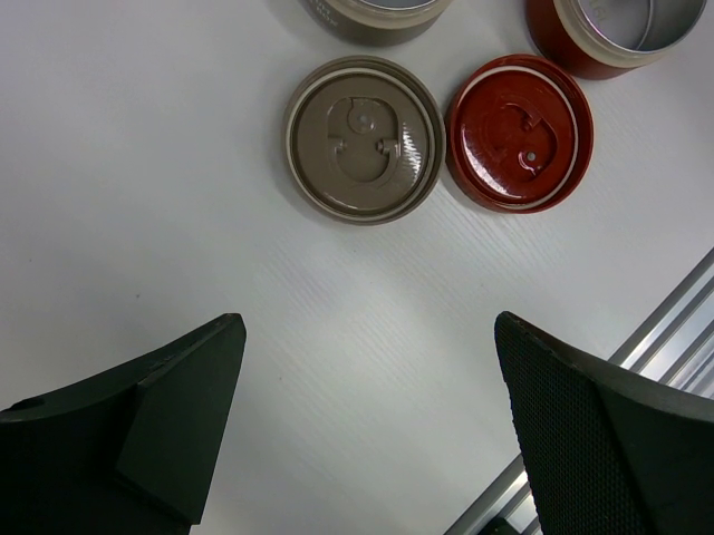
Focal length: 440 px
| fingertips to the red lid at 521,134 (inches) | 9.9 |
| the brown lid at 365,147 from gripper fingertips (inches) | 7.7 |
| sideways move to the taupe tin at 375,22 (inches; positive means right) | +0.2 |
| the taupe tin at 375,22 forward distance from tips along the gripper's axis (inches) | 8.5 |
